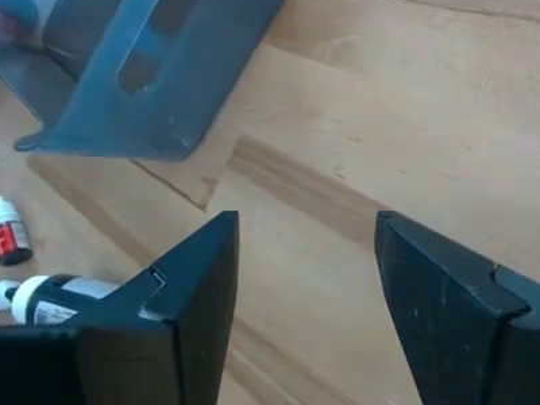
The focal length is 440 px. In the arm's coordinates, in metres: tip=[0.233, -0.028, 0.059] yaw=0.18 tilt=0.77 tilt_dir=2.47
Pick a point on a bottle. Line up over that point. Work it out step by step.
Bottle: pixel (11, 243)
Going straight down, the gripper lands at: (402, 237)
Error right in the image ≈ -0.233 m
Error up in the image ≈ -0.002 m
Image right, in the arm's axes = (cos(yaw), sin(yaw)) = (cos(0.18), sin(0.18)) = (0.984, 0.179)
Image up, in the arm's axes = (-sin(yaw), cos(yaw)) = (-0.179, 0.984)
Move = error right × image right + error up × image up = -0.233 × (0.984, 0.179) + (-0.002) × (-0.179, 0.984) = (-0.229, -0.044) m
Target = tip + move = (0.233, -0.028) + (-0.229, -0.044) = (0.004, -0.072) m
Length of the move = √((-0.229)² + (-0.044)²) = 0.233 m
Lined up to begin with (within 0.02 m)? 0.233 ≥ 0.02, so no
